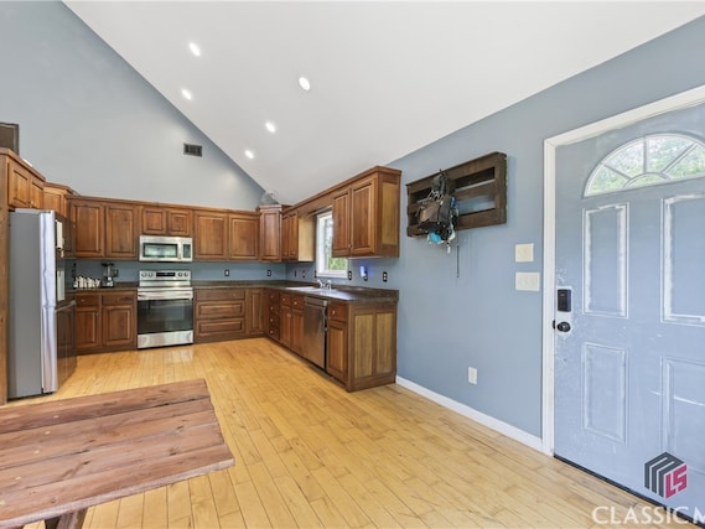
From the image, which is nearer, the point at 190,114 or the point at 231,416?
the point at 231,416

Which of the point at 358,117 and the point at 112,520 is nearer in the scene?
the point at 112,520

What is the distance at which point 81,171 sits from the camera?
5.09 metres

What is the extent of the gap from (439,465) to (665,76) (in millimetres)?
2546

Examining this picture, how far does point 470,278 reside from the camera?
110 inches

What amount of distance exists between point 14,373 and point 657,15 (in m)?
5.42

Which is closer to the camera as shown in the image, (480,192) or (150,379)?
(480,192)

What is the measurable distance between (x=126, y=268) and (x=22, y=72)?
10.2 ft

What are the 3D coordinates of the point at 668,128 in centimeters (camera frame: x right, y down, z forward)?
(165, -71, 174)

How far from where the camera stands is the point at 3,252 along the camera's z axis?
9.64 ft

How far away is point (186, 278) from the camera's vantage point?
5.59 meters

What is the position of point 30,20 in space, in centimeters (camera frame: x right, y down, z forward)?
(-469, -355, 477)

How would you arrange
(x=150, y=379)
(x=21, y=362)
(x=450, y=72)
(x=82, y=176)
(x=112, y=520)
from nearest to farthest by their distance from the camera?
(x=112, y=520), (x=450, y=72), (x=21, y=362), (x=150, y=379), (x=82, y=176)

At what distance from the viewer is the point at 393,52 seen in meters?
2.64

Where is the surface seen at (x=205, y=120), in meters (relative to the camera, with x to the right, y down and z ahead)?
(-2.47, -2.40, 5.50)

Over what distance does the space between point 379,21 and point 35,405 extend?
3052 millimetres

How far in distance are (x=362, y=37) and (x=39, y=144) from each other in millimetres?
5174

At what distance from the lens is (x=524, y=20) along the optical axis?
6.59 ft

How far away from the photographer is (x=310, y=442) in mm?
2380

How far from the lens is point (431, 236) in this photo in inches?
116

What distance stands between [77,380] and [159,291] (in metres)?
1.65

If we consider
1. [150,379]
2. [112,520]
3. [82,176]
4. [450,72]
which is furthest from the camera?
[82,176]

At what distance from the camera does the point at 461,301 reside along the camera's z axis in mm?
2879
